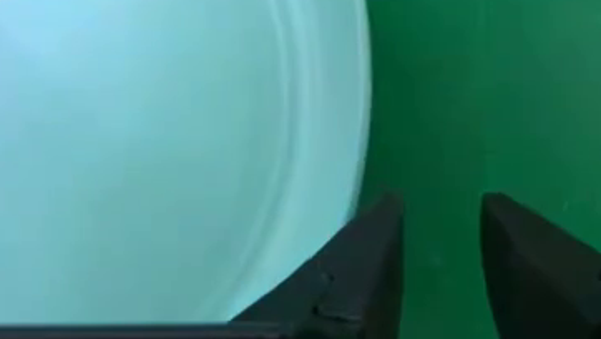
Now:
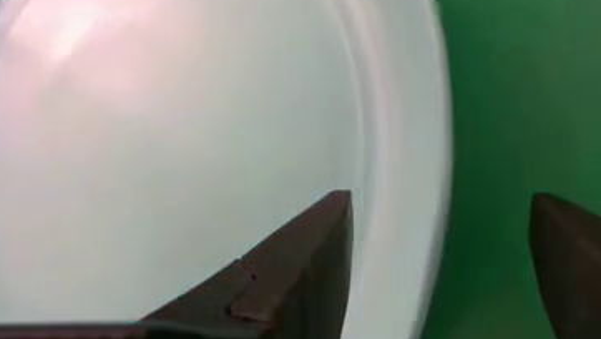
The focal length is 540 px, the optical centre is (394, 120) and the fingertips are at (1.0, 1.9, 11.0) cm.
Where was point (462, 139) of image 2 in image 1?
[377, 137]
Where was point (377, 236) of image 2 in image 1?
[287, 222]
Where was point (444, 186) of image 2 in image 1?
[356, 182]
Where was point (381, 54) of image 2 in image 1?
[311, 48]
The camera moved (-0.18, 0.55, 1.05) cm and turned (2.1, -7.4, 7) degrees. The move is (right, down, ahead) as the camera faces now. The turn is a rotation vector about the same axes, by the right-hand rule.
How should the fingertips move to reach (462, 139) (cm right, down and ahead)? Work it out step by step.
Same point in image 1: (377, 137)
Lens distortion: small
Corrected for the turn = (377, 137) rotated by (-2.1, 7.4, -7) degrees = (450, 155)
Parallax in y = 155 − 139 = 16 px
Pixels from centre = 155 − 120 = 35 px
Depth = (focal length × move down − pixels from centre × move ahead) / parallax = (540 × 0.55 − 35 × 1.05) / 16 = (297 − 36.75) / 16 = 260.25 / 16 = 16.3 cm
Right of the camera = (x − centre x) × depth / focal length = (462 − 394) × 16.3 / 540 = 2.1 cm
Down from the camera = (y − centre y) × depth / focal length = (139 − 120) × 16.3 / 540 = 0.6 cm
Offset = (right, down, depth) − fingertips = (2.1, 0.6, 16.3) − (1.0, 1.9, 11.0) = (1.1, -1.3, 5.3) cm
Would closing now pinch that exact spot? no
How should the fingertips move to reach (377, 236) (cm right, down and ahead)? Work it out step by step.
Same point in image 1: (287, 222)
Lens distortion: small, but the shift is too small to rely on once the turn is undone
Depth ≈ 15.1 cm
Right of the camera = (x − centre x) × depth / focal length = (377 − 394) × 15.1 / 540 = -0.5 cm
Down from the camera = (y − centre y) × depth / focal length = (236 − 120) × 15.1 / 540 = 3.2 cm
Offset = (right, down, depth) − fingertips = (-0.5, 3.2, 15.1) − (1.0, 1.9, 11.0) = (-1.5, 1.3, 4.1) cm
Would closing now pinch that exact spot? no
